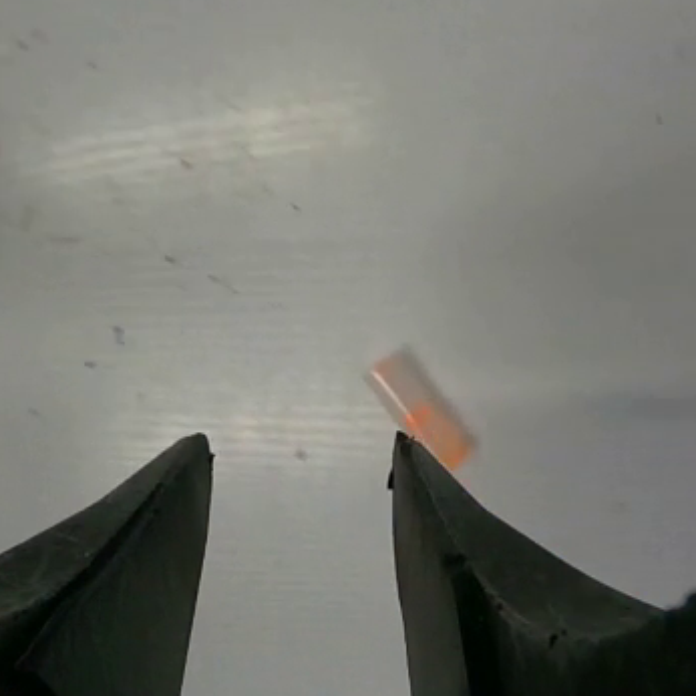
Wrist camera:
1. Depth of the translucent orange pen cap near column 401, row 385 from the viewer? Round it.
~25cm
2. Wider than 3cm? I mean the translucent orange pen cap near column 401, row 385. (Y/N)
N
